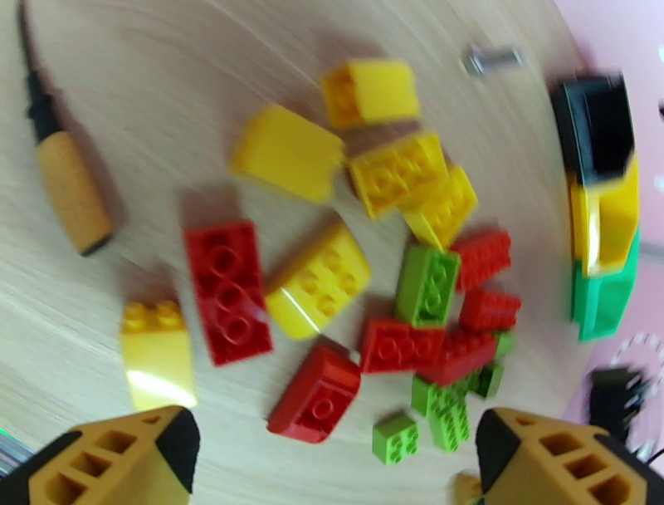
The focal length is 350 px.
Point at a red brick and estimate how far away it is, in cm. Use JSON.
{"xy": [228, 291], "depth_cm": 15.2}
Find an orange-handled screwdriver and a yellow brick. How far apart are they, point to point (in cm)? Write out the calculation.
Orange-handled screwdriver: at (70, 188), depth ~ 10.7 cm
Yellow brick: at (319, 279), depth ~ 17.4 cm
Gap in the image plane ~ 10.7 cm
Depth gap = 17.4 - 10.7 = 6.7 cm
Distance = sqrt(gap in the image plane**2 + depth gap**2) = sqrt(10.7**2 + 6.7**2) = 12.6 cm
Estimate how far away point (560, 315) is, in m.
0.400
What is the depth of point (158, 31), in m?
0.125
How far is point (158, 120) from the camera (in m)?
0.137
